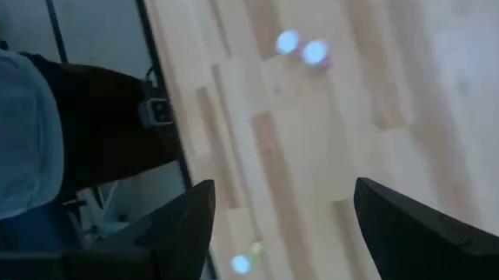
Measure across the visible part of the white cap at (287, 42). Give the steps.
Actual size ≈ 2.8 cm
Edges: (287, 30), (287, 53)
Apparent size = 53 - 30 = 23 px
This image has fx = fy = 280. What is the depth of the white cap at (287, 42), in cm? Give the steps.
Depth = focal length × actual size / apparent size = 280 × 2.8 / 23 = 34.1 cm
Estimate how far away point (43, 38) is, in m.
2.056
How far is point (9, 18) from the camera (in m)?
2.237
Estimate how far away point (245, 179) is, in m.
0.457
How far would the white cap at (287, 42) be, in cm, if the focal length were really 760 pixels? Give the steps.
Depth = focal length × actual size / apparent size = 760 × 2.8 / 23 = 92.5 cm
